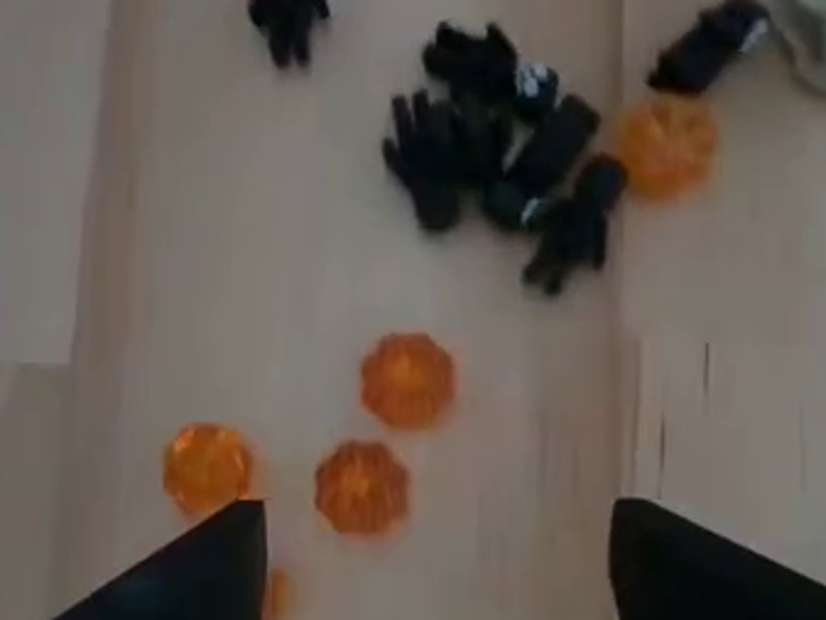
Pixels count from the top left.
Determine the left-right offset of the small translucent orange pumpkin trinket seen at (363,479) from the fingertips. Tell me briefly. Answer: That's 0.7 centimeters left.
the depth at the small translucent orange pumpkin trinket seen at (363,479)? Tell me briefly. Answer: The small translucent orange pumpkin trinket seen at (363,479) sits about 18.9 centimeters away.
